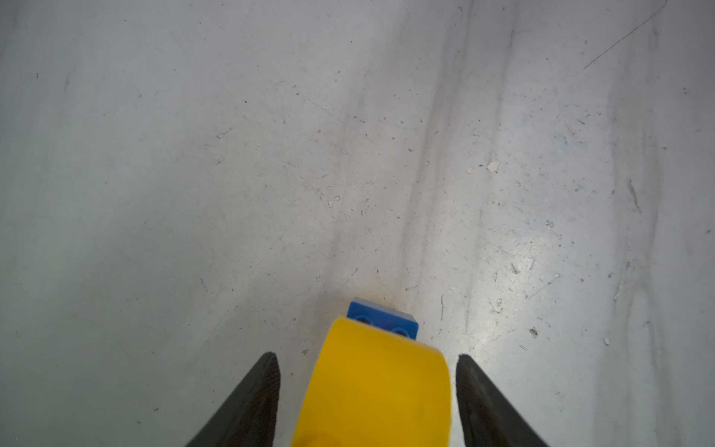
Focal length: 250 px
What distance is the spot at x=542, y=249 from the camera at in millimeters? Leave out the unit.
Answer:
146
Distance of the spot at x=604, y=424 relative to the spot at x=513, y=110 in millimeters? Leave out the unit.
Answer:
174
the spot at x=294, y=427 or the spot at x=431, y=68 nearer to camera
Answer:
spot at x=294, y=427
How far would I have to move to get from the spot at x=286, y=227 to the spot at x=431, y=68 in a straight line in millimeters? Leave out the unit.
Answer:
131
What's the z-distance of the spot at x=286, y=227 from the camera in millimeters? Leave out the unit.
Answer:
145
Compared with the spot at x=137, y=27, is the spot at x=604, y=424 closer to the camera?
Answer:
Yes
